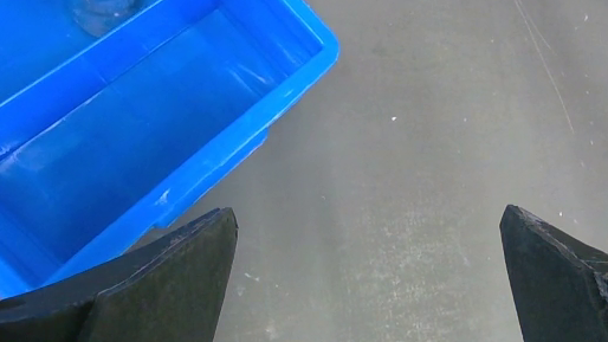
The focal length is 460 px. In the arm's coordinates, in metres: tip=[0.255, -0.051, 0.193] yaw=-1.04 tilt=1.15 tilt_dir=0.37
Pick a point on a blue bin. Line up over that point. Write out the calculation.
Blue bin: at (105, 133)
Spot straight below the gripper: (283, 250)
Offset right in the image: about -0.115 m
Offset up in the image: about 0.069 m
Image right, in the arm's axes = (cos(yaw), sin(yaw)) = (cos(-1.04), sin(-1.04)) = (0.506, -0.862)
Image up, in the arm's axes = (-sin(yaw), cos(yaw)) = (0.862, 0.506)
Move = offset right * image right + offset up * image up = -0.115 * (0.506, -0.862) + 0.069 * (0.862, 0.506) = (0.001, 0.134) m
New position = tip + move = (0.255, -0.051) + (0.001, 0.134) = (0.256, 0.083) m
Distance to move = sqrt(0.001^2 + 0.134^2) = 0.134 m
Lined up already (within 0.02 m)? 0.134 >= 0.02, so no
